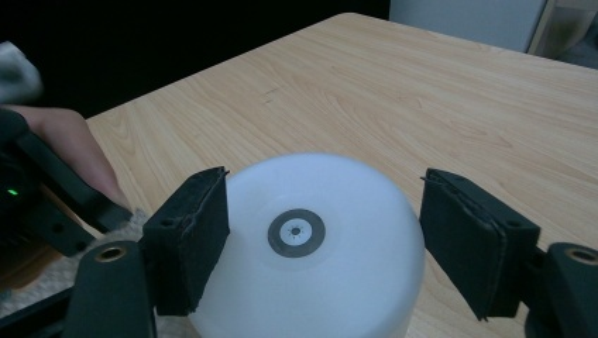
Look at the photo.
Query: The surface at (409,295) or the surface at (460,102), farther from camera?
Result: The surface at (460,102) is farther.
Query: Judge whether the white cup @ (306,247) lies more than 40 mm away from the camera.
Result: yes
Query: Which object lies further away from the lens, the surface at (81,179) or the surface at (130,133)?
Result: The farther one is the surface at (130,133).
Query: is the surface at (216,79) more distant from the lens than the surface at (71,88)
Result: no
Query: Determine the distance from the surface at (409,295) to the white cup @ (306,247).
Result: Roughly 34 mm in a straight line.
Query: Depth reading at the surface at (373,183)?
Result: 116 mm, roughly.
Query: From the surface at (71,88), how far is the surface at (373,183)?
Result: I get 669 mm.
